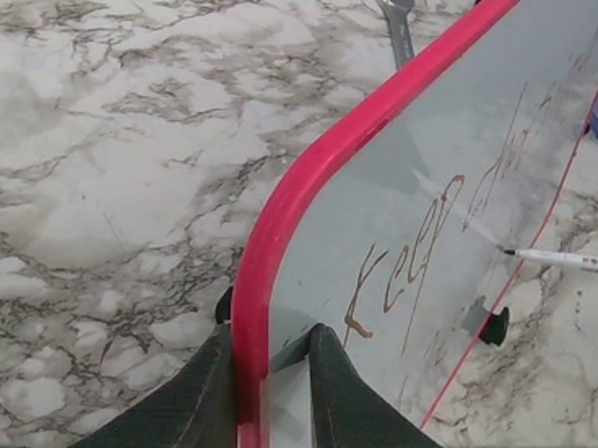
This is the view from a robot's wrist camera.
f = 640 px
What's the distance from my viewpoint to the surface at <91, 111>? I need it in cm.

About 44.7cm.

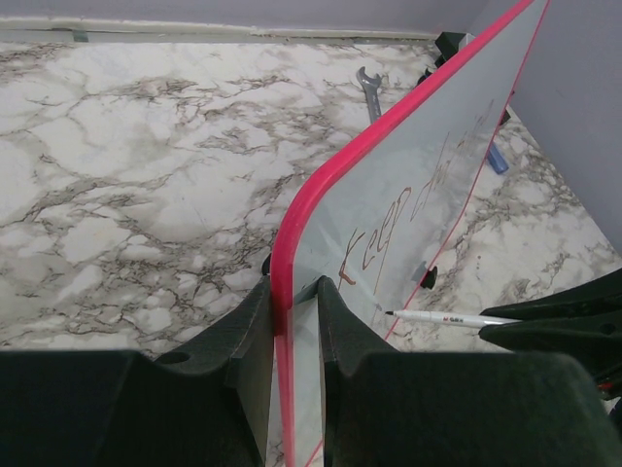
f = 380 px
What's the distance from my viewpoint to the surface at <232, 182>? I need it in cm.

About 44.2cm.

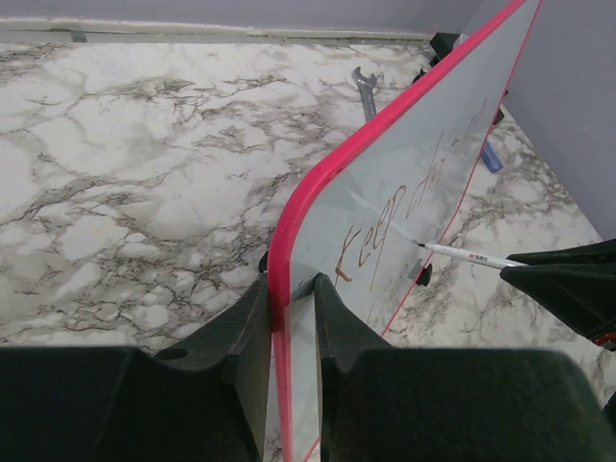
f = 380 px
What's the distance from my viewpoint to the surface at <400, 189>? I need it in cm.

About 20.1cm.

